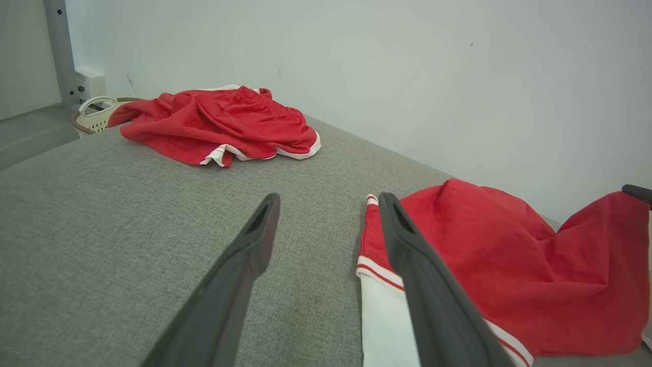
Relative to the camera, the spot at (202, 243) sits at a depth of 0.187m.
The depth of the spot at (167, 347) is 0.051m.
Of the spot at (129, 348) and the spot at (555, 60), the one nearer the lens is the spot at (129, 348).
